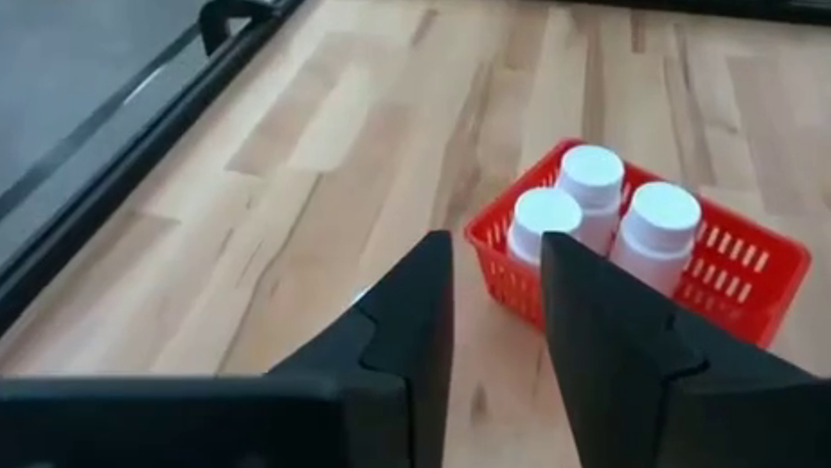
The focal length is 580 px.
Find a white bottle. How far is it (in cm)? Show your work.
Location: (662, 218)
Edges: (622, 220), (692, 249)
Apparent size = sqrt((692 - 622)^2 + (249 - 220)^2) = 76 px
True size: about 3.8 cm
Distance from the camera = focal length * true size / apparent size = 580 * 3.8 / 76 = 29.0 cm
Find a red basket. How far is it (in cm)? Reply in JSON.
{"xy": [747, 269], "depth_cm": 32.4}
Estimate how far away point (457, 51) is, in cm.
57.4
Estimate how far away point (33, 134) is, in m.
1.884
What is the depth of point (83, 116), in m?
1.947
